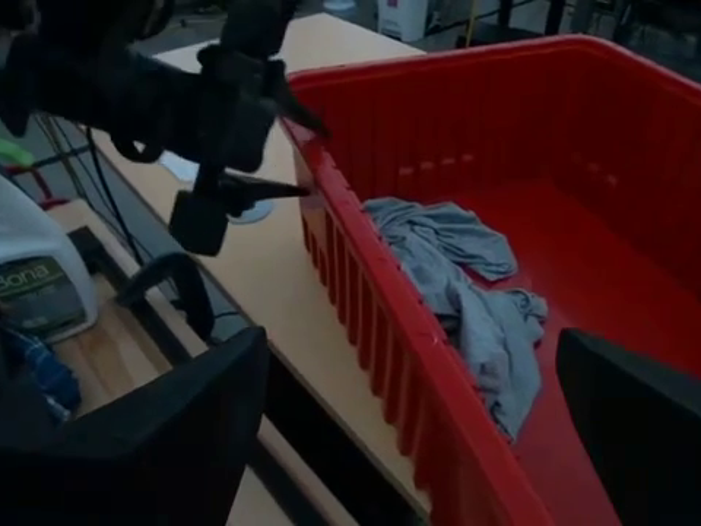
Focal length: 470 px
Prompt: the depth at the surface at column 526, row 415?
Response: About 43.1cm

Prompt: Could you estimate how far the surface at column 640, row 420 is from the camera?
Response: About 7.6cm

Prompt: I want to know how far the surface at column 148, row 176 is from the camera.
Response: About 73.4cm

Prompt: Depth to the surface at column 284, row 235, please.
Response: About 64.0cm

